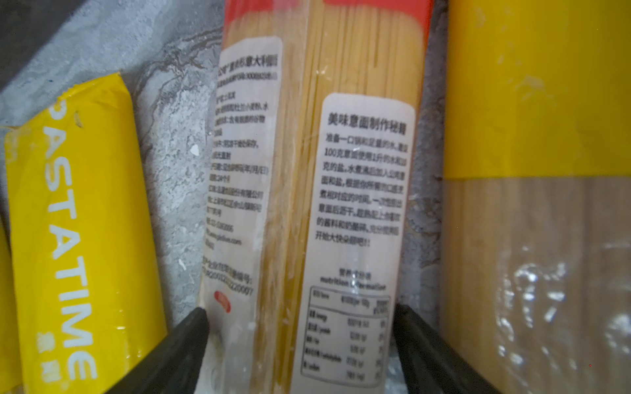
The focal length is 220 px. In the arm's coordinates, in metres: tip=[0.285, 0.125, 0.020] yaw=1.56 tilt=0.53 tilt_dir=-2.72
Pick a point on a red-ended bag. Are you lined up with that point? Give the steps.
Red-ended bag: at (307, 204)
Where the gripper would land: (304, 320)
Error right in the picture ≈ 0.004 m
Error up in the picture ≈ 0.047 m
Picture right, in the arm's axes = (cos(yaw), sin(yaw)) = (cos(1.56), sin(1.56)) = (0.011, 1.000)
Picture up, in the arm's axes = (-sin(yaw), cos(yaw)) = (-1.000, 0.011)
Move = error right × picture right + error up × picture up = 0.004 × (0.011, 1.000) + 0.047 × (-1.000, 0.011) = (-0.047, 0.005) m
Target = tip + move = (0.285, 0.125) + (-0.047, 0.005) = (0.238, 0.130) m
Distance to move = √((-0.047)² + 0.005²) = 0.047 m
Lined up (within 0.02 m)? 0.047 ≥ 0.02, so no
